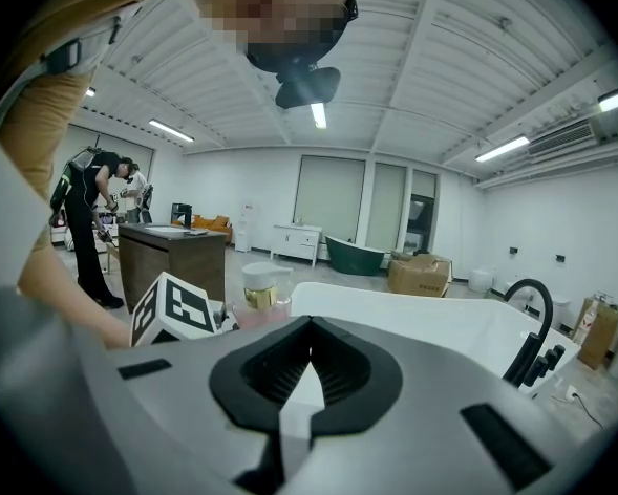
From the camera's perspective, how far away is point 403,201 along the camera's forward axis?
320.7 cm

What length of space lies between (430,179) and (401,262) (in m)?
2.44

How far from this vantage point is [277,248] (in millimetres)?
3287

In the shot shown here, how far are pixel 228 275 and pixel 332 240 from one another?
1923mm

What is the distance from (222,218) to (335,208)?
9.446 ft

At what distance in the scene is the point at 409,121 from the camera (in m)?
1.89

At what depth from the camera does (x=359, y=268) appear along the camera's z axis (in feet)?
9.72

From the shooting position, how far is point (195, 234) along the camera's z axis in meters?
0.81

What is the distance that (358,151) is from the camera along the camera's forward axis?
317.6cm

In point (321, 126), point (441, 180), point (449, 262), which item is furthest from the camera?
point (441, 180)

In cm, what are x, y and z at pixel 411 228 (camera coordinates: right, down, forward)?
(245.4, -45.1, 335.5)

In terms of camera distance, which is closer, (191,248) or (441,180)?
(191,248)

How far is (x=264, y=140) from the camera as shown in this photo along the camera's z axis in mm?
3278

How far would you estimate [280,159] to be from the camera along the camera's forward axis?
350.5 cm

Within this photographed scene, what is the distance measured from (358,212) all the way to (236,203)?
120.39 inches

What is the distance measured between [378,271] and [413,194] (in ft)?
6.55

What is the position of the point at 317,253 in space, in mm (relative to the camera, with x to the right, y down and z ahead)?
(190, 132, 3587)

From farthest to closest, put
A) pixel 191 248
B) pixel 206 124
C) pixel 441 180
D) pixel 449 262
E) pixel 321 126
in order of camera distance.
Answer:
pixel 441 180 > pixel 206 124 > pixel 321 126 > pixel 449 262 > pixel 191 248

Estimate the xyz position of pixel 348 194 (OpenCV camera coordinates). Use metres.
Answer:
(0.910, -1.212, 3.440)

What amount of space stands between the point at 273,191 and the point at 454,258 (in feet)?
15.65

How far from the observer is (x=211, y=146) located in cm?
356.5

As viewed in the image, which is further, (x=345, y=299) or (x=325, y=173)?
(x=325, y=173)

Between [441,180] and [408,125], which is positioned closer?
[408,125]
